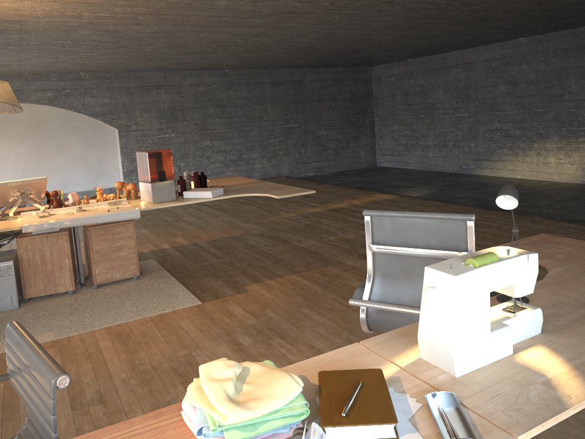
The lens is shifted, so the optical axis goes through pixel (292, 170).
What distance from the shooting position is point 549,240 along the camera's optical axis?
241 centimetres

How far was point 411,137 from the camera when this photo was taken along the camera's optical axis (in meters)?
12.1

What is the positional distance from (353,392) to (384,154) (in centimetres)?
1217

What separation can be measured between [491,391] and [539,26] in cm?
795

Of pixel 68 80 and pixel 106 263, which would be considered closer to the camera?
pixel 106 263

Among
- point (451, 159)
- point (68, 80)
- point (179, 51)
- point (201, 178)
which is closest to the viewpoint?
point (201, 178)

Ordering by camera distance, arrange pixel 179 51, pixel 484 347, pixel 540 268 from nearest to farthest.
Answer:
pixel 484 347 → pixel 540 268 → pixel 179 51

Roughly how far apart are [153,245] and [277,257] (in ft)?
5.67

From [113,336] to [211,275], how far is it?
1314 millimetres

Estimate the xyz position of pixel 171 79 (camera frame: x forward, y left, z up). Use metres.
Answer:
(10.64, 2.56, 1.91)

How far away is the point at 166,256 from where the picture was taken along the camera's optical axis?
17.9 ft

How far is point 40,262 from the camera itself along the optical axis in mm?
4247

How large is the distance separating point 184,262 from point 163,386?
2.45 meters

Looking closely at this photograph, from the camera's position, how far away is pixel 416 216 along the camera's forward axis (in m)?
1.95

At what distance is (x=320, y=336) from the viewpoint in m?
3.23

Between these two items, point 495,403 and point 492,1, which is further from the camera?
point 492,1

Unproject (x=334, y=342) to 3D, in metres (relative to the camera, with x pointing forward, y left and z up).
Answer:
(3.13, -0.26, -1.07)

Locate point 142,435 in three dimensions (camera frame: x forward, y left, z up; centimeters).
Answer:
(112, 33, -59)

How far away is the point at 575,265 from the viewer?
2.04 metres

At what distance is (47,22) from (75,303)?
2806 mm

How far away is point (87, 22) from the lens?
5.18 meters

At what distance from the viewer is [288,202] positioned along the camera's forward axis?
328 inches

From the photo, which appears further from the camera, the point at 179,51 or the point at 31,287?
the point at 179,51
